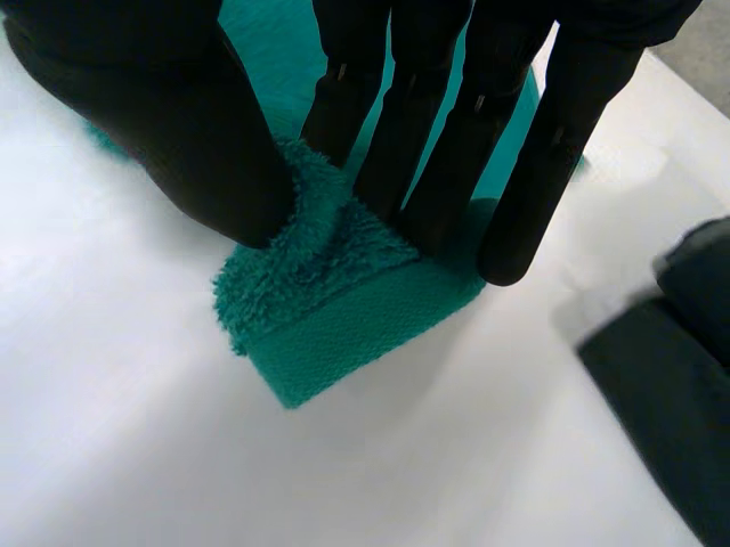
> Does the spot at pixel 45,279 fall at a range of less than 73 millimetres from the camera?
nope
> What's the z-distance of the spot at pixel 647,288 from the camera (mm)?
Maybe 270 millimetres.
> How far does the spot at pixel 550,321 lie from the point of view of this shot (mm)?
About 231 millimetres.
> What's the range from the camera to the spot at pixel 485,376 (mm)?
The depth is 201 millimetres.
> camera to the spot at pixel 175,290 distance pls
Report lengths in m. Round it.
Its depth is about 0.17 metres.
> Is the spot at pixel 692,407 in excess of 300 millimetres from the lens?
nope
